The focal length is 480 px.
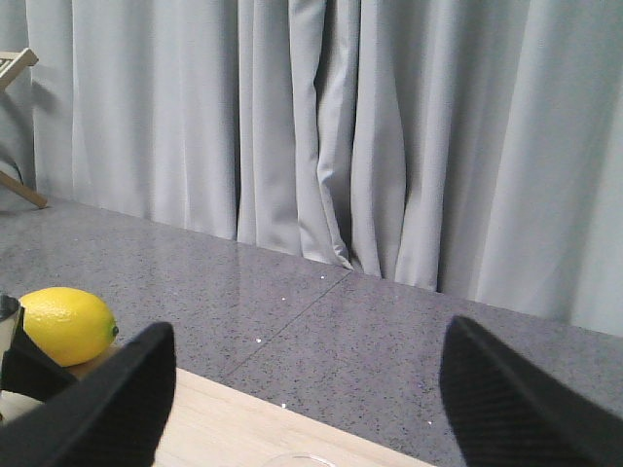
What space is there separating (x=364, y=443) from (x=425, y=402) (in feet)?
0.323

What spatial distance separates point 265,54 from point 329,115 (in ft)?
0.421

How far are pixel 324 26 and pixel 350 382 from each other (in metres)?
0.444

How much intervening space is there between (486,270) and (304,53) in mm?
360

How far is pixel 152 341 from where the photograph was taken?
3.92 inches

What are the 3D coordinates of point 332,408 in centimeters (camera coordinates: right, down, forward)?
(1.4, 15.3, 39.7)

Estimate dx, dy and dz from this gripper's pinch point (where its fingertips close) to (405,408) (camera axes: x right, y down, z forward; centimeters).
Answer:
(7.5, 12.4, 28.5)

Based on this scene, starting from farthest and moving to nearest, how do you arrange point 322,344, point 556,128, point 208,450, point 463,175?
point 463,175 → point 556,128 → point 322,344 → point 208,450

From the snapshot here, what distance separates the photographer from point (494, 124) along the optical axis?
0.574m

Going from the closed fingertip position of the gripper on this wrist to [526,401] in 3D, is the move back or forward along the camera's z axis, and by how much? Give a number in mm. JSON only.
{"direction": "back", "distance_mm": 38}

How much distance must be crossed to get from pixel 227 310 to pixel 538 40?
1.468ft

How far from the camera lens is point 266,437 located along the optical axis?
336mm

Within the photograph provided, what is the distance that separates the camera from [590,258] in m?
0.563

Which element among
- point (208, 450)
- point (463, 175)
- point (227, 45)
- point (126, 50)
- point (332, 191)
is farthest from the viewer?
point (126, 50)

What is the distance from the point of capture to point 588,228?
0.557m

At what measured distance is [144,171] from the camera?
2.772 ft

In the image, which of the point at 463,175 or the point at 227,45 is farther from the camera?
the point at 227,45

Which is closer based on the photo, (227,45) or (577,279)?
(577,279)

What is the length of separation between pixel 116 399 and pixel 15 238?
2.499 ft

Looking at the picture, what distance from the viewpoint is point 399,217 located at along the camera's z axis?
0.656 m

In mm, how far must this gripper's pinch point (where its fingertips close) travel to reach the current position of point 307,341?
387

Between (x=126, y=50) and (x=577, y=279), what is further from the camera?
(x=126, y=50)

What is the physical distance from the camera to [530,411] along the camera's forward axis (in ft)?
0.254

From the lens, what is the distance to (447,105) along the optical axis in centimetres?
56.7

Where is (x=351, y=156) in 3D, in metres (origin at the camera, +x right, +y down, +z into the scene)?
(0.049, -0.089, 0.637)

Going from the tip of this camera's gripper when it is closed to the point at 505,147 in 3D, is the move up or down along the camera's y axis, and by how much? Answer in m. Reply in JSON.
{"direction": "up", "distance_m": 0.118}

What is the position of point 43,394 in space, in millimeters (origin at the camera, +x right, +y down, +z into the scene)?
(-169, 107, 300)
